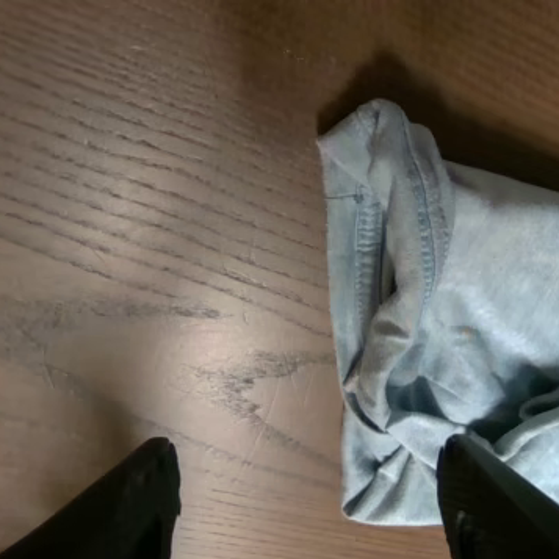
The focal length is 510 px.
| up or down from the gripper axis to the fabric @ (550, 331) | Down |
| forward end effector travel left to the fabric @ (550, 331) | 10.6 centimetres |
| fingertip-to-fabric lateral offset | Right 9.9 centimetres |
